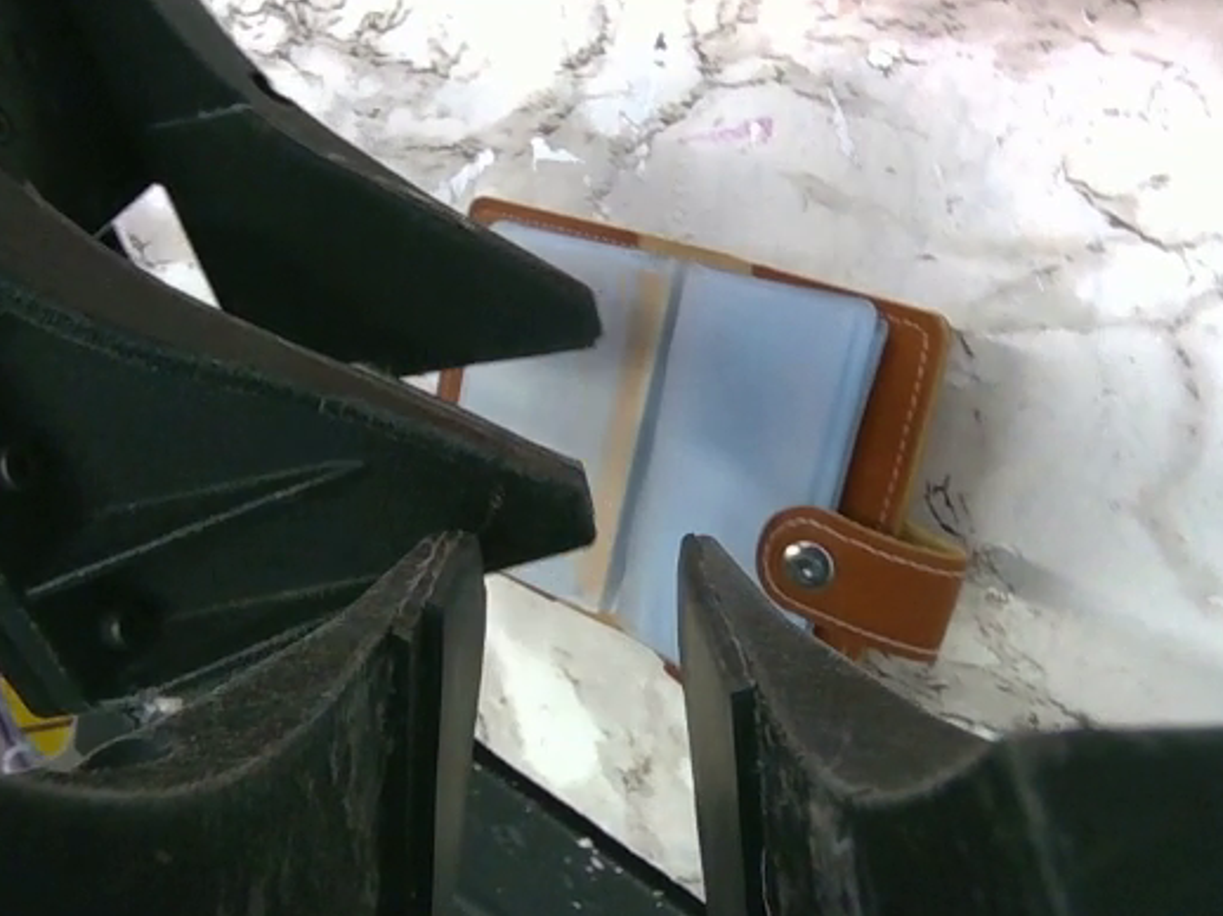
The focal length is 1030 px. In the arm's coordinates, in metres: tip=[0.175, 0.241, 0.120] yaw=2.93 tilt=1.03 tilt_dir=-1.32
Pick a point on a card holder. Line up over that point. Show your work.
Card holder: pixel (860, 572)
Spot straight below the gripper: (765, 524)
Error right in the picture ≈ 0.017 m
Error up in the picture ≈ -0.009 m
Picture right, in the arm's axes = (cos(yaw), sin(yaw)) = (cos(2.93), sin(2.93)) = (-0.978, 0.210)
Picture up, in the arm's axes = (-sin(yaw), cos(yaw)) = (-0.210, -0.978)
Move = error right × picture right + error up × picture up = 0.017 × (-0.978, 0.210) + (-0.009) × (-0.210, -0.978) = (-0.015, 0.012) m
Target = tip + move = (0.175, 0.241) + (-0.015, 0.012) = (0.160, 0.253) m
Distance to move = √((-0.015)² + 0.012²) = 0.019 m
Lined up already (within 0.02 m)? 0.019 < 0.02, so yes
